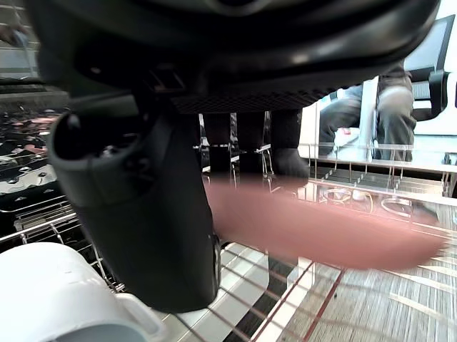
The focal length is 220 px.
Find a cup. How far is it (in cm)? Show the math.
Location: (314, 228)
Edge pixels: (314, 261), (328, 205)
Apparent size = sqrt((328 - 314)**2 + (261 - 205)**2) = 58 px
Actual size ~ 2.9 cm
Distance from the camera = focal length * actual size / apparent size = 220 * 2.9 / 58 = 11.0 cm
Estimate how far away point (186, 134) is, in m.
0.068
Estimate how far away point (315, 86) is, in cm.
6.5
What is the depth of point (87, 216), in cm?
4.7
